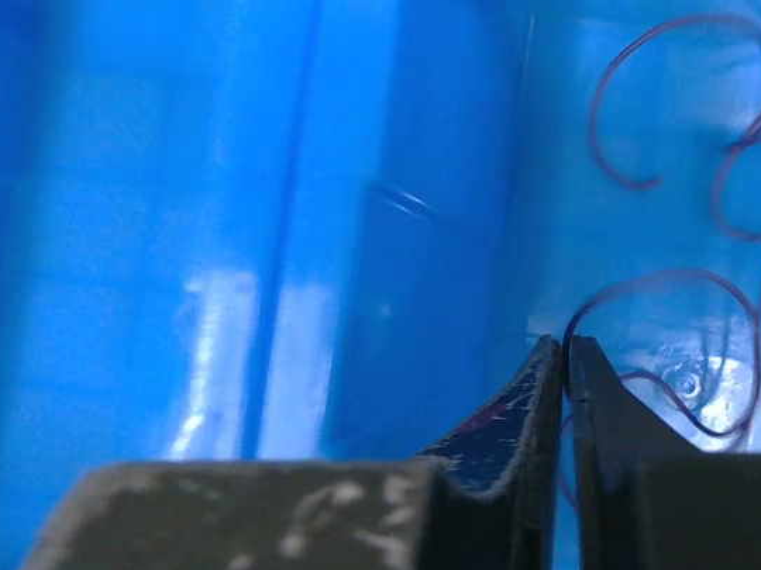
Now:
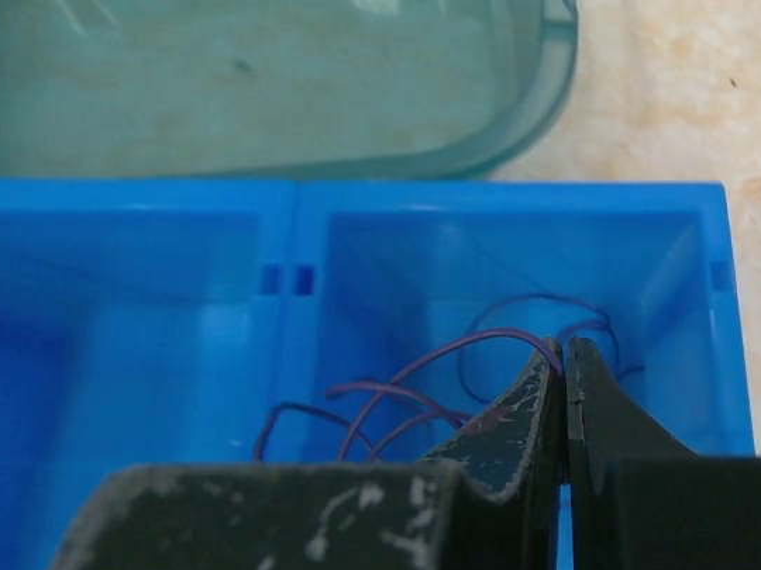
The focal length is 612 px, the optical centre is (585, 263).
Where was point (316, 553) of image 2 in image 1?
on the gripper
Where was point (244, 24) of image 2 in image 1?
out of view
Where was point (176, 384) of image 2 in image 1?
[188, 98]
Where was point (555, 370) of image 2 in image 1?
on the gripper
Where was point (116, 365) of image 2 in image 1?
[103, 56]
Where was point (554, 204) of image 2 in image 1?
out of view
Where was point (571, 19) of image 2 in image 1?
out of view
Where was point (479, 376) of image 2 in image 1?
[639, 151]
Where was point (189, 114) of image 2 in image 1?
out of view
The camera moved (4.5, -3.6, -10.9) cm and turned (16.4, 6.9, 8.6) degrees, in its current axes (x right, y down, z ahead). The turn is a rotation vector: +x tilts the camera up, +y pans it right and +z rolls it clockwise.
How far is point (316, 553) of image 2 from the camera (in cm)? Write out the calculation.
Match in image 1: it moves with the camera, so can't triangulate
Depth ≈ 3.0 cm
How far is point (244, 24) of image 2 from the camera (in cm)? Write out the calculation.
Match in image 1: out of view, so can't triangulate
Depth ≈ 36.0 cm
